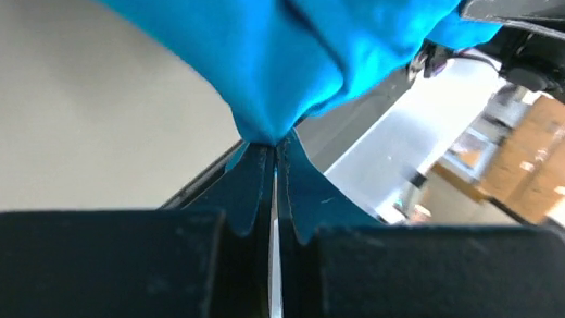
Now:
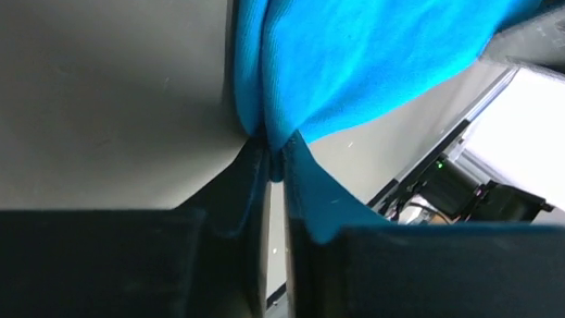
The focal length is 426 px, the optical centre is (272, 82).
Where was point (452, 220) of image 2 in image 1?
on the gripper
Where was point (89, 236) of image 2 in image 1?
on the gripper
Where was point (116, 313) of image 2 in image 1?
on the gripper
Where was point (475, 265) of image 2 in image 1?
on the gripper
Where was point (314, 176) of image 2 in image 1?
on the gripper
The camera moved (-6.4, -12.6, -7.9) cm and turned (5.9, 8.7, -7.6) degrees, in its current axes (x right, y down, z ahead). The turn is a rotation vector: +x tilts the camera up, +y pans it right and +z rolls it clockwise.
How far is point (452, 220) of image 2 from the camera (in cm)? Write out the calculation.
In image 1: it moves with the camera, so can't triangulate
Depth ≈ 3.4 cm
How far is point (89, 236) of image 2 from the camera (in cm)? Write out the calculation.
In image 1: it moves with the camera, so can't triangulate
Depth ≈ 3.3 cm
